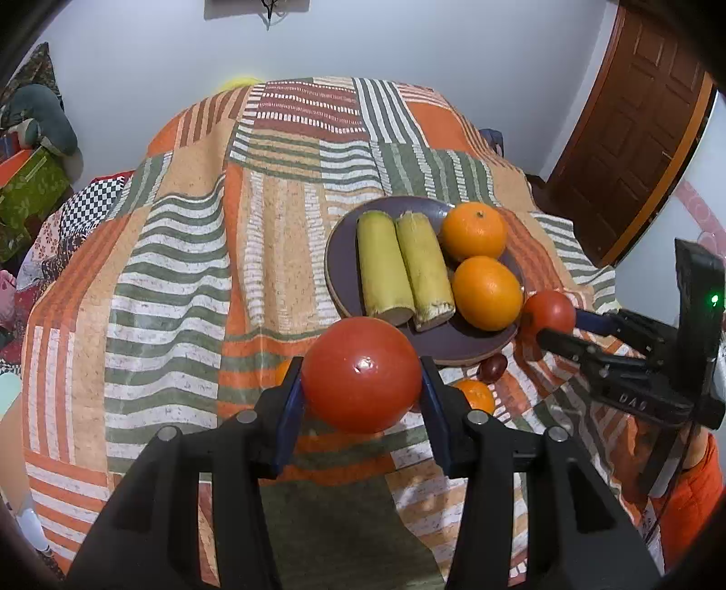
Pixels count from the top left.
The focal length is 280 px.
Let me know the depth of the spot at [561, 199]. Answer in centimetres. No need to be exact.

166

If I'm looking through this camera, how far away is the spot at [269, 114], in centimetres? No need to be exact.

33

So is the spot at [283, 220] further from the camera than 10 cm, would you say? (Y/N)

Y.

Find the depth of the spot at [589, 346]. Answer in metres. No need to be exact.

0.14

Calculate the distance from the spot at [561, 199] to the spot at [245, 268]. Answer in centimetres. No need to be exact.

229

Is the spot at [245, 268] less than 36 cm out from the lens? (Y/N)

Y.

